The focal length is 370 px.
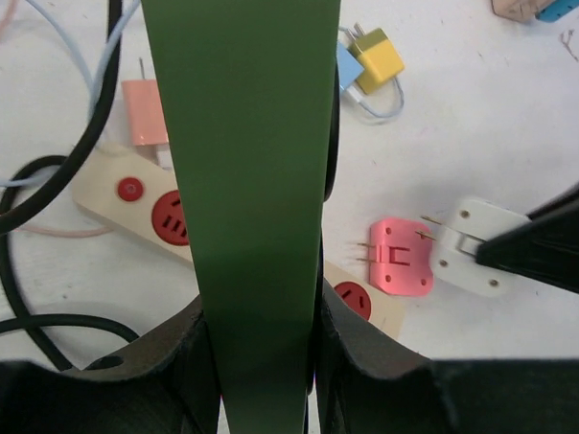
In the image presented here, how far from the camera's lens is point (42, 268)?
23.4 cm

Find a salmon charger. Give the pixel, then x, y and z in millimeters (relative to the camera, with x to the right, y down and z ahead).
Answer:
(145,111), at (-94, -69, 244)

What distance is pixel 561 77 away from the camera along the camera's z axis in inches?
18.58

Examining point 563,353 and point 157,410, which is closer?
point 157,410

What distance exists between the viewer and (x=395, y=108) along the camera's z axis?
1.188 feet

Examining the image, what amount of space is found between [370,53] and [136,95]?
8.01 inches

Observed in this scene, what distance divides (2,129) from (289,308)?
0.814ft

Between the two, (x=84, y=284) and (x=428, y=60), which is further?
(x=428, y=60)

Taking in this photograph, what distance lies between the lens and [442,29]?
1.342 ft

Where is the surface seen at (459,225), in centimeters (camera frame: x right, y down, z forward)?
(11.9, 0.6, 26.0)

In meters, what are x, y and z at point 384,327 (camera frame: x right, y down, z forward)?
(0.072, 0.083, 0.279)

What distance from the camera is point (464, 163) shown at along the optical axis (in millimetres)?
381

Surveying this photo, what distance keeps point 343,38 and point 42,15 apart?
0.807 feet

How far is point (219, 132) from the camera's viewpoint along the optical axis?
67mm

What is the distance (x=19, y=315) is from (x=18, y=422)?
9.13 inches

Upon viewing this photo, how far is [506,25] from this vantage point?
17.81 inches

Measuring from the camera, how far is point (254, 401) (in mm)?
128

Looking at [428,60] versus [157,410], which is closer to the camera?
[157,410]
